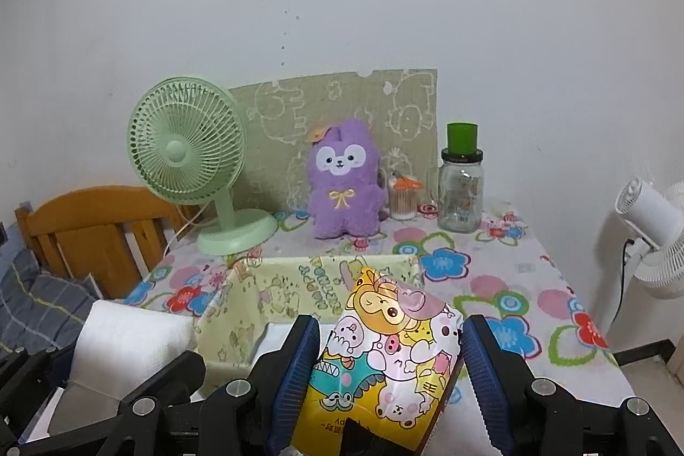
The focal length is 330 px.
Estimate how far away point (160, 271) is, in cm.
50.7
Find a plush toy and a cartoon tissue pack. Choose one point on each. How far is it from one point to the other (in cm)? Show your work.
Plush toy: at (346, 201), depth ≈ 56.4 cm
Cartoon tissue pack: at (382, 382), depth ≈ 10.1 cm
Difference across the image ≈ 13.2 cm
Depth difference = 56.4 − 10.1 = 46.3 cm
Distance = √(difference across the image² + depth difference²) = √(13.2² + 46.3²) = 48.1 cm
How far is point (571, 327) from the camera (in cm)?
35.4
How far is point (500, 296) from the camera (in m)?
0.42
